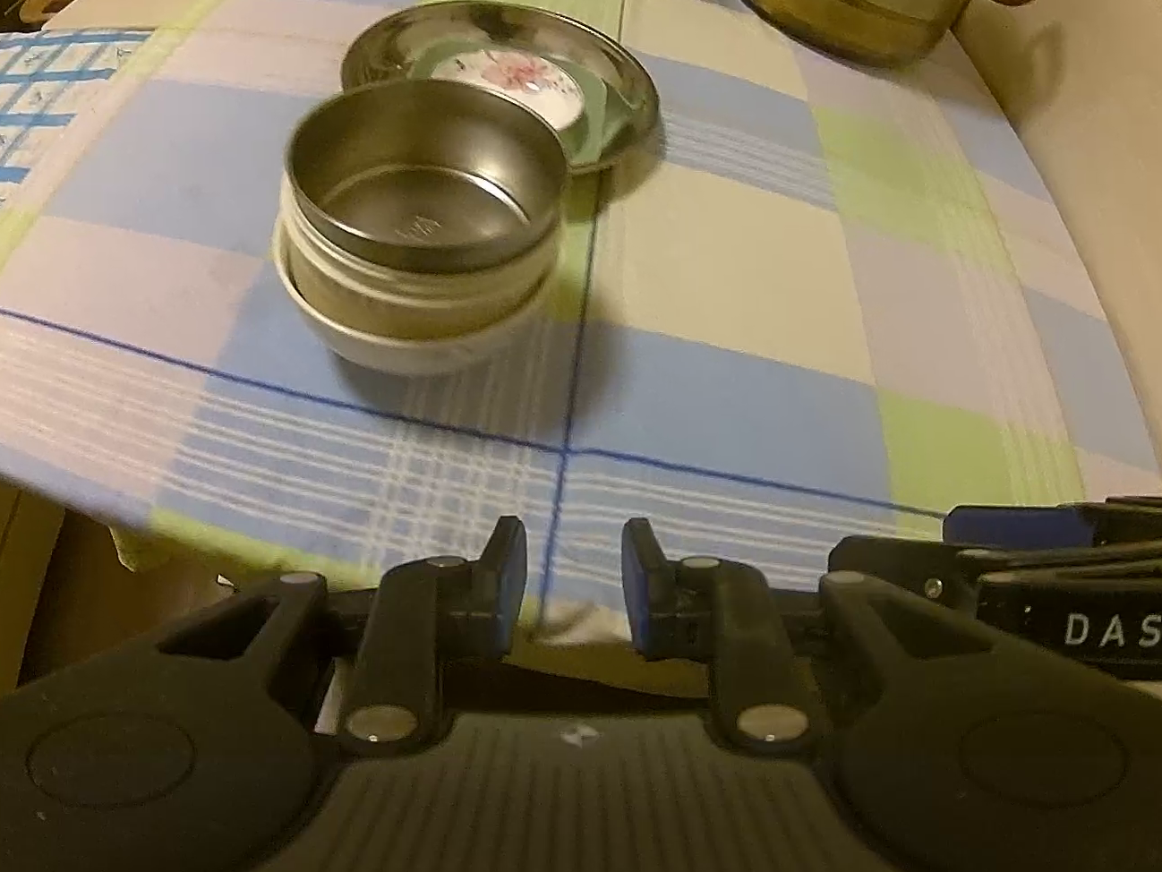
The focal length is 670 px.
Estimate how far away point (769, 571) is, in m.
0.290
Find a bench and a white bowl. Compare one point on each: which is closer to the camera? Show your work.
Bench: at (820, 305), depth ≈ 39.0 cm
White bowl: at (408, 332), depth ≈ 24.6 cm
Compare the depths: 24.6 < 39.0
Answer: white bowl
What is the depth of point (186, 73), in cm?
40.5
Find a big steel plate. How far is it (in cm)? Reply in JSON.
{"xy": [641, 81], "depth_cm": 44.6}
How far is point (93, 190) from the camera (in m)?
0.331
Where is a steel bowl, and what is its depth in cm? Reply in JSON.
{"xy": [423, 184], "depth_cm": 29.3}
